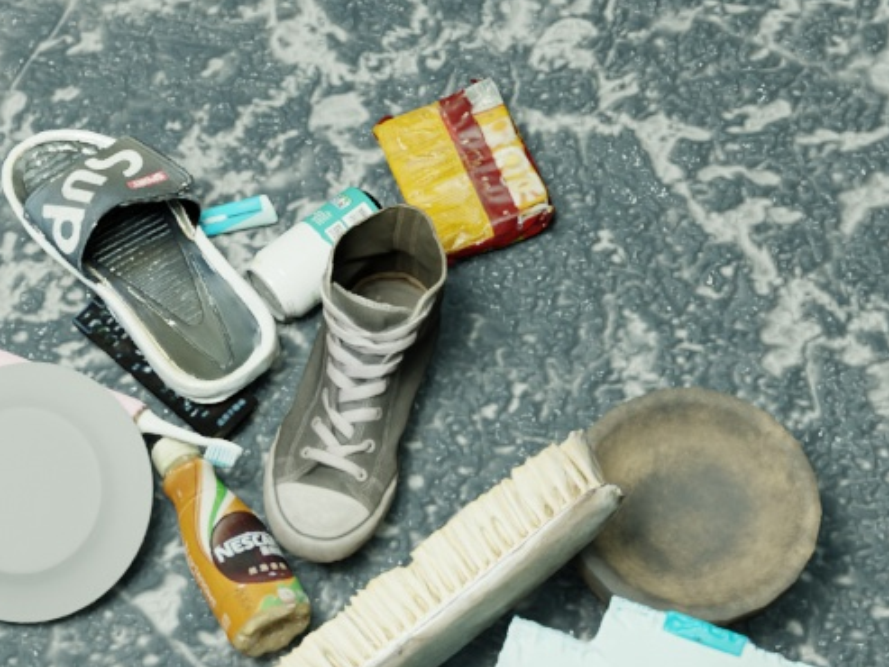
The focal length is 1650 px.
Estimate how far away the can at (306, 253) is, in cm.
118.0
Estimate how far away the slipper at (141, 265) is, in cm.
117.5
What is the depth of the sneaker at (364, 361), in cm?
110.2
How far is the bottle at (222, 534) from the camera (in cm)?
111.7
